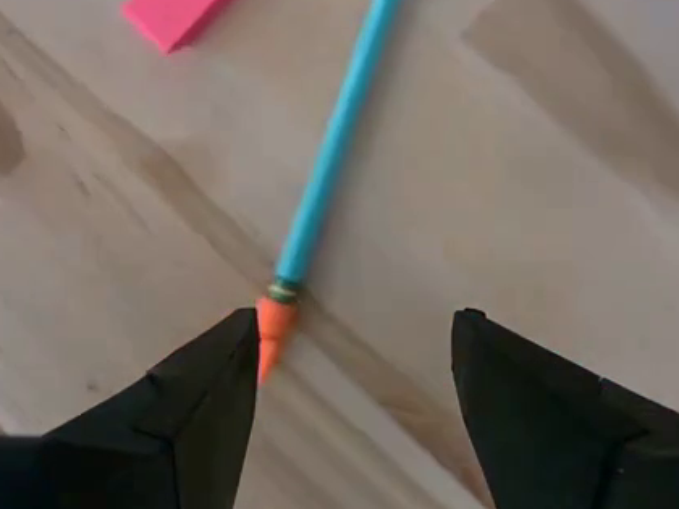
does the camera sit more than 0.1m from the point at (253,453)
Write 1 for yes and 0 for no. 1
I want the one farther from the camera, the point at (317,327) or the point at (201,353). the point at (317,327)
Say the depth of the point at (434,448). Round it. 0.16m
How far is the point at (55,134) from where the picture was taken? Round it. 0.17m
